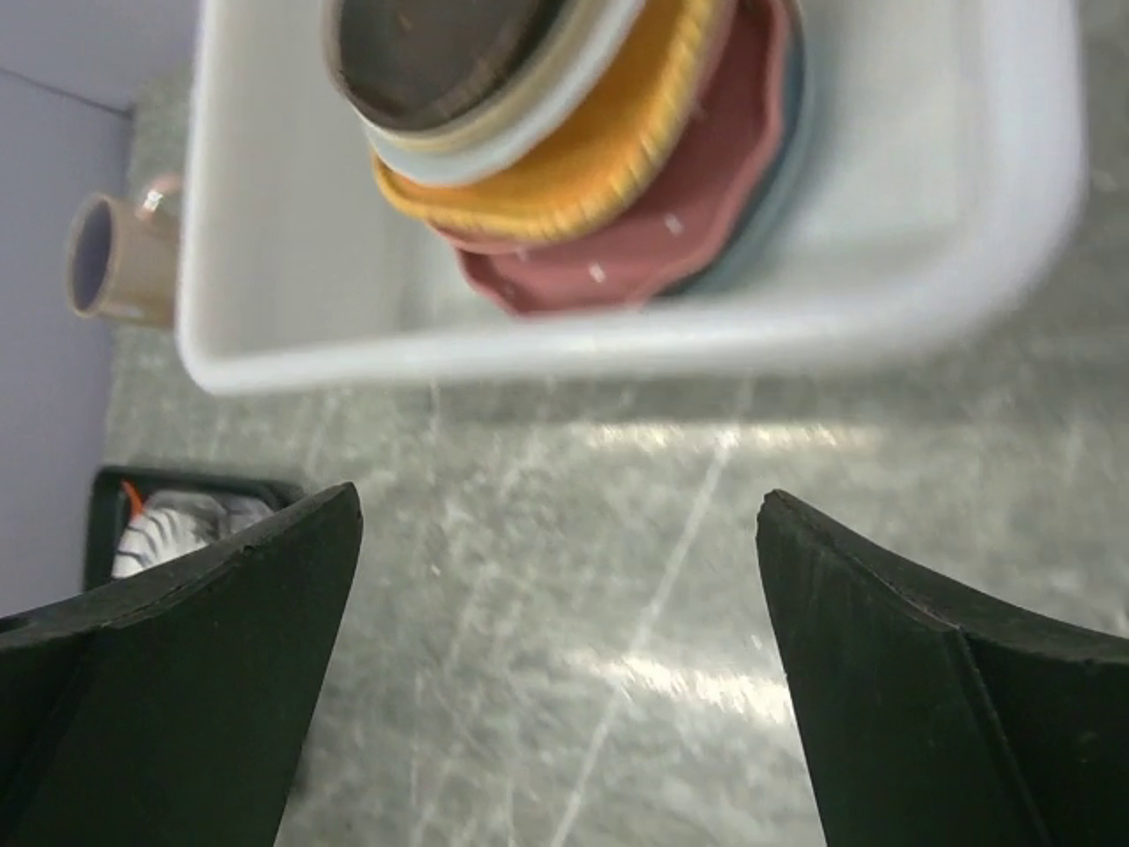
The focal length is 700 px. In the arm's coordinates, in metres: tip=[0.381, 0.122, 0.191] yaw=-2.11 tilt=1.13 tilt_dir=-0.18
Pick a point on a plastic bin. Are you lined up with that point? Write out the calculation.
Plastic bin: at (618, 336)
Where the gripper would land if lowered vertically: (821, 509)
Error right in the picture ≈ -0.015 m
Error up in the picture ≈ 0.049 m
Picture right, in the arm's axes = (cos(yaw), sin(yaw)) = (cos(-2.11), sin(-2.11)) = (-0.513, -0.858)
Picture up, in the arm's axes = (-sin(yaw), cos(yaw)) = (0.858, -0.513)
Move = error right × picture right + error up × picture up = -0.015 × (-0.513, -0.858) + 0.049 × (0.858, -0.513) = (0.050, -0.012) m
Target = tip + move = (0.381, 0.122) + (0.050, -0.012) = (0.431, 0.110) m
Distance to move = √(0.050² + (-0.012)²) = 0.051 m
Lined up (within 0.02 m)? 0.051 ≥ 0.02, so no
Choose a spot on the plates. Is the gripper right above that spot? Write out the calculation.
Plates: at (583, 159)
Where the gripper would land if lowered vertically: (821, 509)
Error right in the picture ≈ -0.067 m
Error up in the picture ≈ 0.144 m
Picture right, in the arm's axes = (cos(yaw), sin(yaw)) = (cos(-2.11), sin(-2.11)) = (-0.513, -0.858)
Picture up, in the arm's axes = (-sin(yaw), cos(yaw)) = (0.858, -0.513)
Move = error right × picture right + error up × picture up = -0.067 × (-0.513, -0.858) + 0.144 × (0.858, -0.513) = (0.158, -0.016) m
Target = tip + move = (0.381, 0.122) + (0.158, -0.016) = (0.539, 0.106) m
Distance to move = √(0.158² + (-0.016)²) = 0.159 m
Lined up (within 0.02 m)? 0.159 ≥ 0.02, so no
